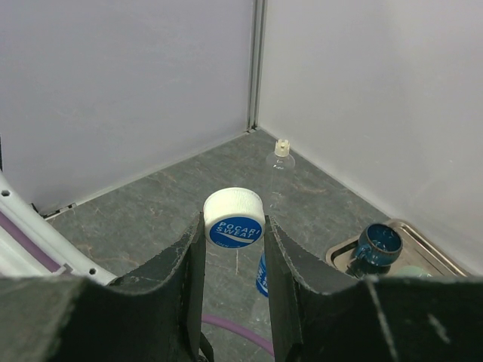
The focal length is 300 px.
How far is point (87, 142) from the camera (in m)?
0.755
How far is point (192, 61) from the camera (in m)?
0.813
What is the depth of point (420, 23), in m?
0.559
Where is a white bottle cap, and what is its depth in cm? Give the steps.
Position in the image: (234, 209)
Endpoints: (204, 217), (264, 217)
Span in the image = 264 - 204 = 60 px
Actual span ≈ 2.7 cm
Depth = focal length × actual span / span in the image = 300 × 2.7 / 60 = 13.5 cm
